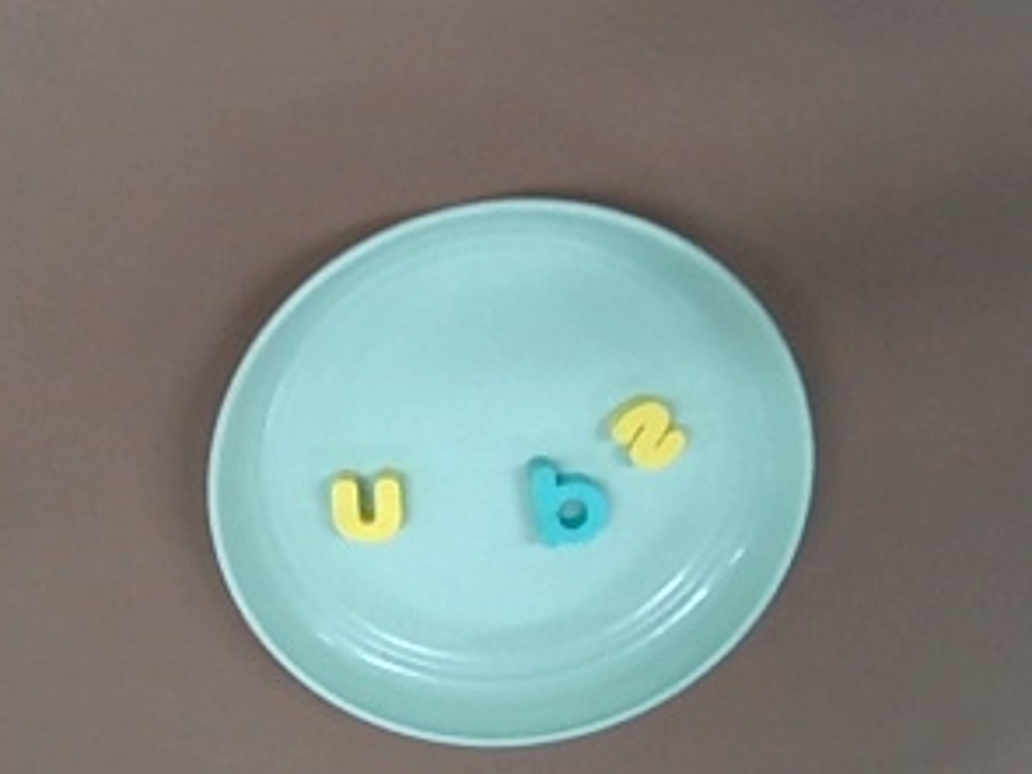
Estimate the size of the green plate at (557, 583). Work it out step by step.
Physical size ~ 19.6 cm
Opposite edges: (211, 472), (813, 472)
Size in pixels = 813 - 211 = 602 px
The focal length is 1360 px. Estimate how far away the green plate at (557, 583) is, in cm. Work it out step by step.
Depth = focal length * physical size / size in pixels = 1360 * 19.6 / 602 = 44.3 cm
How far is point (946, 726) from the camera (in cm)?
51.2
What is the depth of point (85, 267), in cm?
43.1
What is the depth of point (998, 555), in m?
0.487
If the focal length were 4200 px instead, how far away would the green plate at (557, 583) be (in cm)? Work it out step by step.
Depth = focal length * physical size / size in pixels = 4200 * 19.6 / 602 = 136.7 cm
